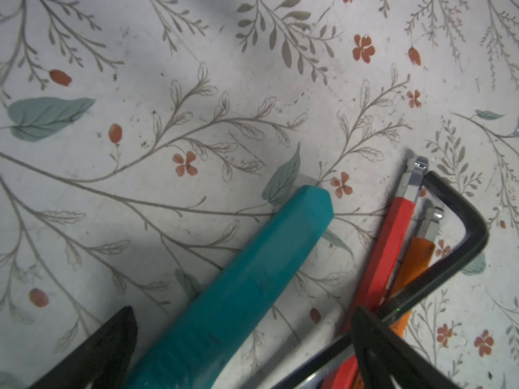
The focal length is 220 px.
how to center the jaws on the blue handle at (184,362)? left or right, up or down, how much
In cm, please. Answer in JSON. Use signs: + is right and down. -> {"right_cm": -2.3, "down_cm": 0.8}
